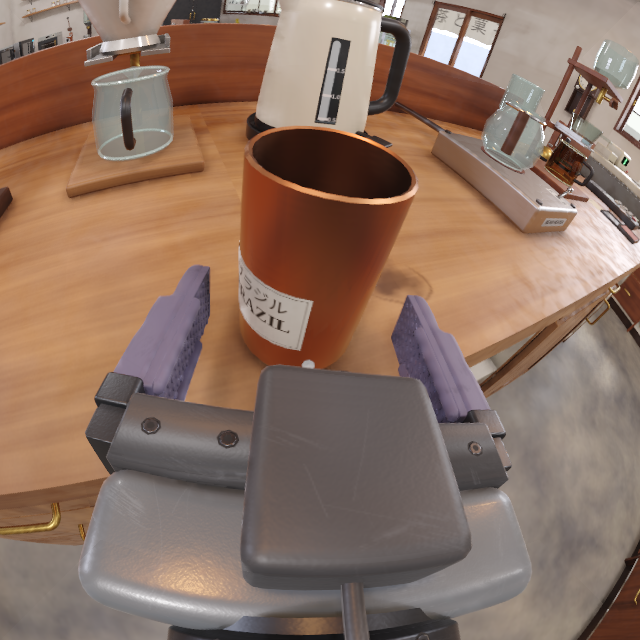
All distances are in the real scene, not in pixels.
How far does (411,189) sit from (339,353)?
0.107 m

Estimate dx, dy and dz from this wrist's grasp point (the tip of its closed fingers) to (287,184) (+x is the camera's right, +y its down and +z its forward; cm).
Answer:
(-0.4, -3.7, -5.7)

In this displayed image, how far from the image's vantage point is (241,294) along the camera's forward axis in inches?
6.59

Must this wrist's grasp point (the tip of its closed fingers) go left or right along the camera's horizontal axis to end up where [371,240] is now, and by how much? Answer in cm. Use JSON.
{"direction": "right", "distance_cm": 2.6}

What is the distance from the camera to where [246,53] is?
436 millimetres

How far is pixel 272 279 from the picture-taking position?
136mm

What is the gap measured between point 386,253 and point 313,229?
4.0 centimetres

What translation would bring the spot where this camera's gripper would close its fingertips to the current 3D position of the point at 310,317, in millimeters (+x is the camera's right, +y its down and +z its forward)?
(2, 7, -9)

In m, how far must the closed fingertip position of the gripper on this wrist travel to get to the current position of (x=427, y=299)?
0.138

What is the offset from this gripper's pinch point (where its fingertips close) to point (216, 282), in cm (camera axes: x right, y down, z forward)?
(-6.9, -1.9, 6.9)

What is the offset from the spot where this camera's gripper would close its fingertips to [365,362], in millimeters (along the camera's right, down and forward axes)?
(36, 36, 51)

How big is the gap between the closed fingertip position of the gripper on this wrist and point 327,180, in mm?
70

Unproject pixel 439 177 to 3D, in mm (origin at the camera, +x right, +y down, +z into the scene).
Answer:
(180, -214, 435)

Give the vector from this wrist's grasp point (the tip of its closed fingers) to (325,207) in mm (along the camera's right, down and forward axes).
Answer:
(8, -29, -55)

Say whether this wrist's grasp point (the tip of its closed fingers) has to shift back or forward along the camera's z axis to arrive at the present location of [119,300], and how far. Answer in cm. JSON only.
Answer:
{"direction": "forward", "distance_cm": 4.3}

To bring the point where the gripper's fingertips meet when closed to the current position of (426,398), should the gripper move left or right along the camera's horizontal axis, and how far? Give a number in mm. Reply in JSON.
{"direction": "right", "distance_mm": 26}

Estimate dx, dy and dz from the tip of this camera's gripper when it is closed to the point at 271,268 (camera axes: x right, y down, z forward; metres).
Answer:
(-0.014, -0.013, -0.026)

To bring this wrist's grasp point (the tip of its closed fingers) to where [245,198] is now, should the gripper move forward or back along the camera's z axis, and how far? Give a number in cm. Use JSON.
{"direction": "back", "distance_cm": 3.6}

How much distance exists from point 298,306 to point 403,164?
0.081 meters

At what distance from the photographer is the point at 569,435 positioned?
1187 mm
